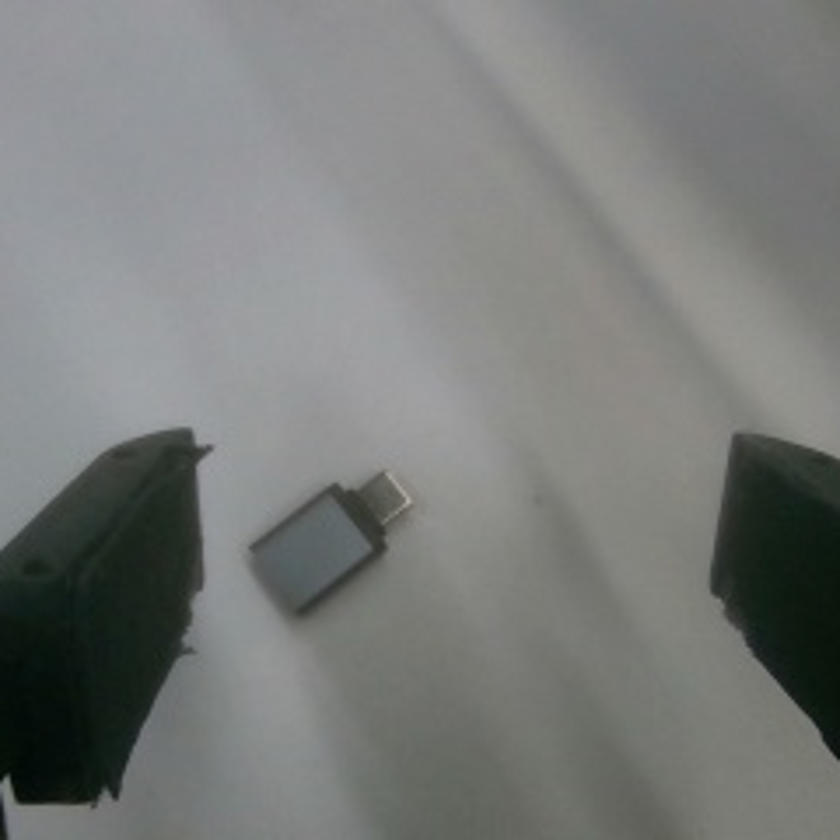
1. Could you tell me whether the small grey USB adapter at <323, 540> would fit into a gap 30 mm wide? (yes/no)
Yes.
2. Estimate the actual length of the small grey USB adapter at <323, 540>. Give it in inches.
Approx. 1.1 in.
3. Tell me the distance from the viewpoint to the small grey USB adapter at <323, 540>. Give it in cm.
Approx. 12.8 cm.
